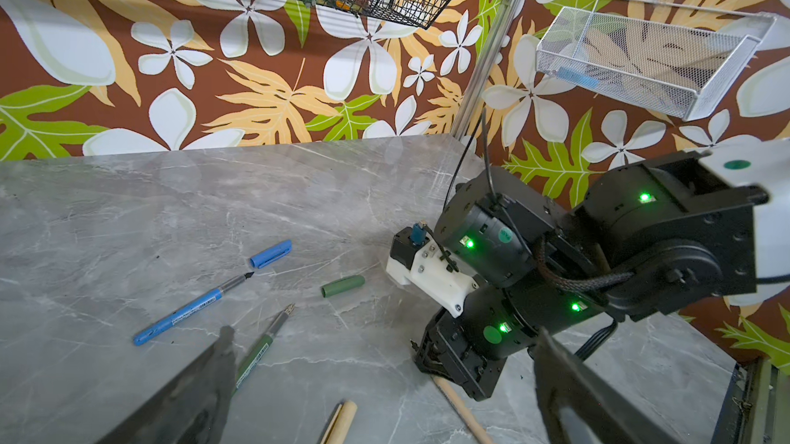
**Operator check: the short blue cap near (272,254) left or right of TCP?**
Left.

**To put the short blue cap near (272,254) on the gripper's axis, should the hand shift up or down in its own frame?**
Down.

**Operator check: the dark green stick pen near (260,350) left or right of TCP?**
Left.

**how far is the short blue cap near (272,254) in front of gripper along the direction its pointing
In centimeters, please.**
25.4 cm.

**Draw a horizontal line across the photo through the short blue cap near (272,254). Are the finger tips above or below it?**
Below.

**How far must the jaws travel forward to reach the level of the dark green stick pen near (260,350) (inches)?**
5.5 in.

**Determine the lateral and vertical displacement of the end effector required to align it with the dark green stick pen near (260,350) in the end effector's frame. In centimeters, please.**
Left: 12.4 cm / down: 18.8 cm.

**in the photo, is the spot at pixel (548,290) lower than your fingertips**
No.

